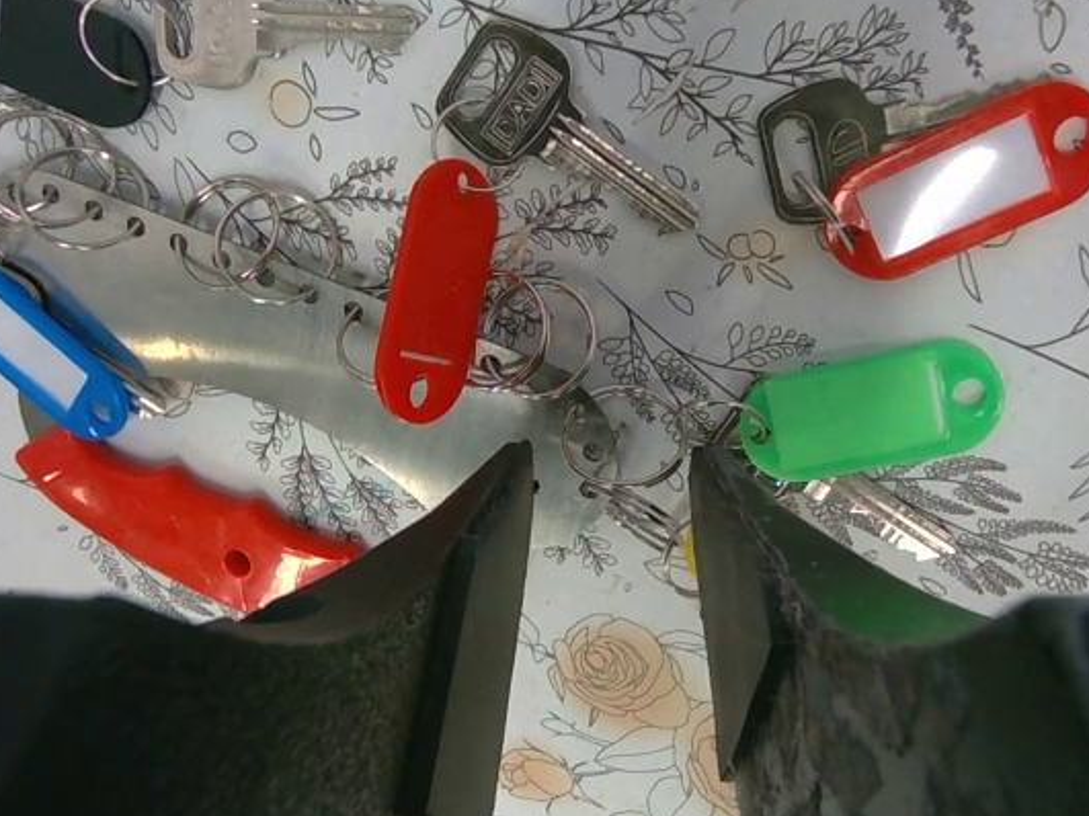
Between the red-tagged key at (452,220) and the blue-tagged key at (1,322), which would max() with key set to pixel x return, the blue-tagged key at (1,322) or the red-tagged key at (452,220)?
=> the red-tagged key
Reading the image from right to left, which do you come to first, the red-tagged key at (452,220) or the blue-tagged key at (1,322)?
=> the red-tagged key
